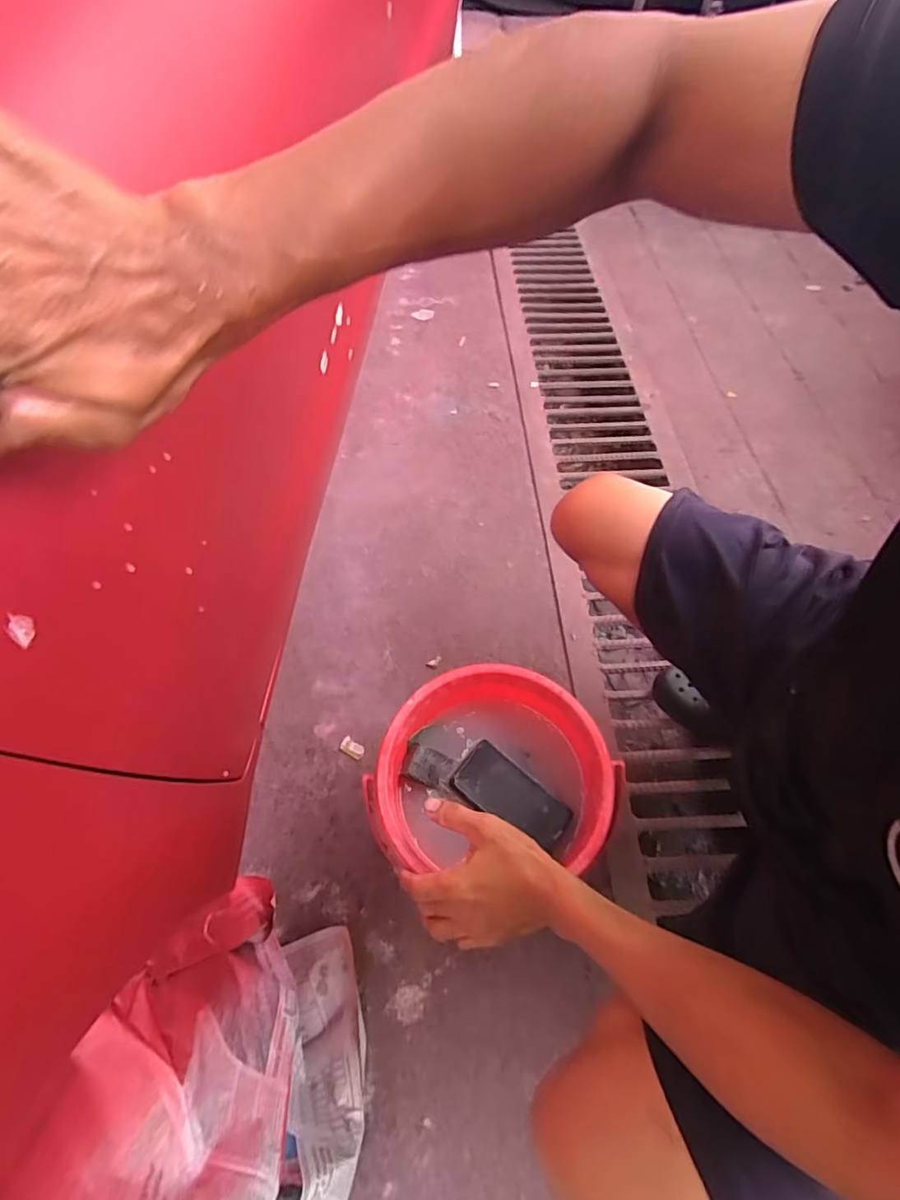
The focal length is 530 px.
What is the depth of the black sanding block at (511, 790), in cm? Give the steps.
Endpoints: (460, 759), (562, 842)
Real size ≈ 14.7 cm
Size in pixels = sqrt((562 - 460)^2 + (842 - 759)^2) = 132 px
Distance = focal length * real size / size in pixels = 530 * 14.7 / 132 = 59.0 cm
